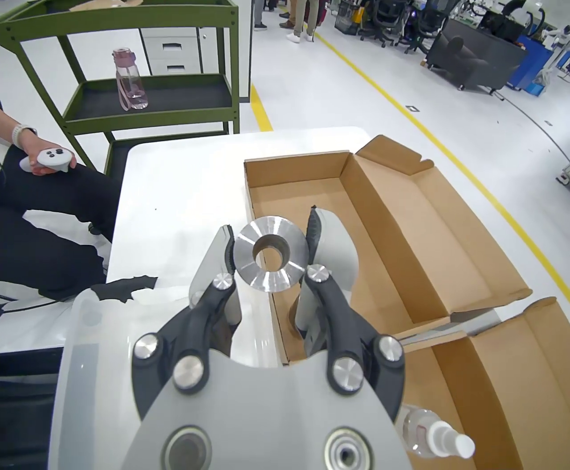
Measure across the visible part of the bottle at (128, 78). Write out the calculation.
Real size: about 8.6 cm
Opposite edges: (117, 82), (139, 76)
Size in the image = sqrt((139 - 117)^2 + (82 - 76)^2) = 23 px
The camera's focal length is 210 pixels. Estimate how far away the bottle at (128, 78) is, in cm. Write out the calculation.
Depth = focal length * real size / size in the image = 210 * 8.6 / 23 = 78.5 cm
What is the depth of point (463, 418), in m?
0.235
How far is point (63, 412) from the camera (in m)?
0.160
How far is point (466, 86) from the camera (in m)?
2.277
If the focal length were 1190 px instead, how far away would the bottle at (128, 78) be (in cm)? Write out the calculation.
Depth = focal length * real size / size in the image = 1190 * 8.6 / 23 = 445.0 cm
